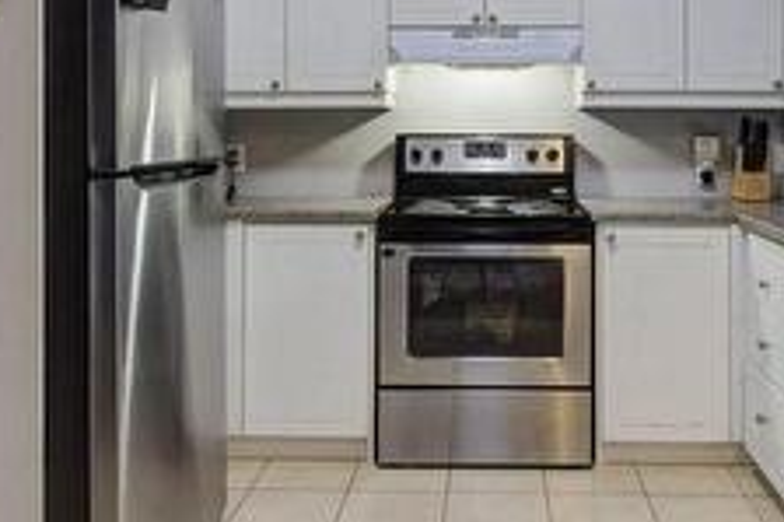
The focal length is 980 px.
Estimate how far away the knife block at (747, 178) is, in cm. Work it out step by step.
Edges: (742, 155), (742, 203)
Actual span ≈ 18.6 cm
Span in pixels = 203 - 155 = 48 px
Depth = focal length * actual span / span in pixels = 980 * 18.6 / 48 = 379.8 cm
